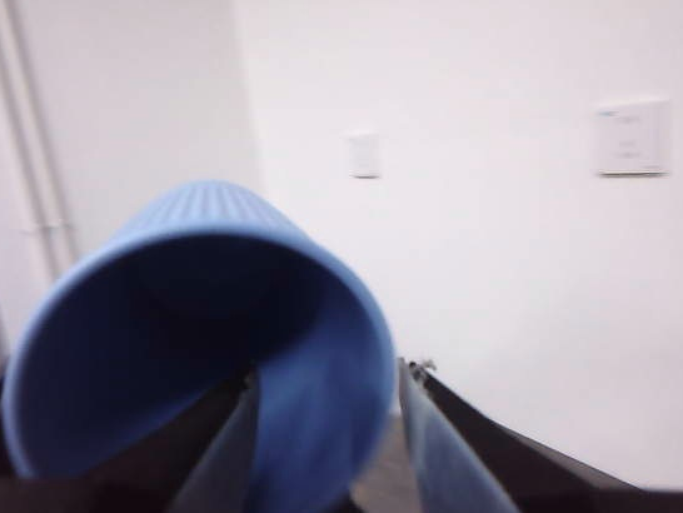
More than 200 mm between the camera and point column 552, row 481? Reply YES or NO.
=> NO
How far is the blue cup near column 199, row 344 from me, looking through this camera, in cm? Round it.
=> 18 cm
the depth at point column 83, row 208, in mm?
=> 1300 mm
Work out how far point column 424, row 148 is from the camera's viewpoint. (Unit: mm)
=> 1023 mm
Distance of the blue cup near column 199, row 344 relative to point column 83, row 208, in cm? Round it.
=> 125 cm
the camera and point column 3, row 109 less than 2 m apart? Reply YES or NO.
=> YES
